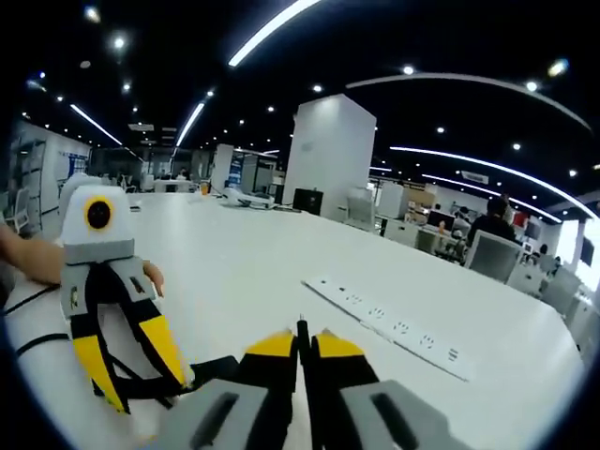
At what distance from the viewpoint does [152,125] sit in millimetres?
3605

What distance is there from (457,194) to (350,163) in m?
4.00

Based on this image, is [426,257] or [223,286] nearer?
[223,286]

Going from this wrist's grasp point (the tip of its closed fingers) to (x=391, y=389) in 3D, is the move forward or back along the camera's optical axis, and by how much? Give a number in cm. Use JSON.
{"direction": "back", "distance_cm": 8.1}

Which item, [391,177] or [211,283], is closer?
[211,283]

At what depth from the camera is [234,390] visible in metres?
0.05

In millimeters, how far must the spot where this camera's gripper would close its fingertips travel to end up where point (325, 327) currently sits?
101

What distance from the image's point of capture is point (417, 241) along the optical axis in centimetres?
189.5

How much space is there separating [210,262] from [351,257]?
1.081ft

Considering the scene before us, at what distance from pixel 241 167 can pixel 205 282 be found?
5.60 m

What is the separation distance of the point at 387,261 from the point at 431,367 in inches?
14.68

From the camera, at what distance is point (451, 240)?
155.8 centimetres

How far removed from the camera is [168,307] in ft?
0.61

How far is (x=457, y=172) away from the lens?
407.0 cm

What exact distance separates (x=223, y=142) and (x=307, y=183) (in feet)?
12.45

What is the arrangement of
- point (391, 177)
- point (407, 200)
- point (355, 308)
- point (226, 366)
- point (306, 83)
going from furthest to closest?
point (391, 177), point (306, 83), point (407, 200), point (355, 308), point (226, 366)

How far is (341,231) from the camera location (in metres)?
0.80

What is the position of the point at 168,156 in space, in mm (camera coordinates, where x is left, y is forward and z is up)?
(4023, 4563, 2465)

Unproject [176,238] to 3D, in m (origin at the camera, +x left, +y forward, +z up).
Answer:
(0.298, 0.402, -0.001)

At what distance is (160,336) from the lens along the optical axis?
0.08m

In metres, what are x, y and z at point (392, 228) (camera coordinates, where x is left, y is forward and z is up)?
(-1.002, 2.044, 0.109)

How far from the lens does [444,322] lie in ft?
0.76

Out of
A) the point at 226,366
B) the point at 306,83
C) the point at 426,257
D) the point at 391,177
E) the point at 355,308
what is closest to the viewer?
the point at 226,366

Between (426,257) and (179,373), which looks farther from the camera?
(426,257)

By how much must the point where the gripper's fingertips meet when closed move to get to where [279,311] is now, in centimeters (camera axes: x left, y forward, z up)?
(3.9, 10.5, -3.6)

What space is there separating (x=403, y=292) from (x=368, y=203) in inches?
82.14

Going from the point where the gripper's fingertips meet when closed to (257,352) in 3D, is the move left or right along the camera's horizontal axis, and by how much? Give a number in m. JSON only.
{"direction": "left", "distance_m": 0.032}
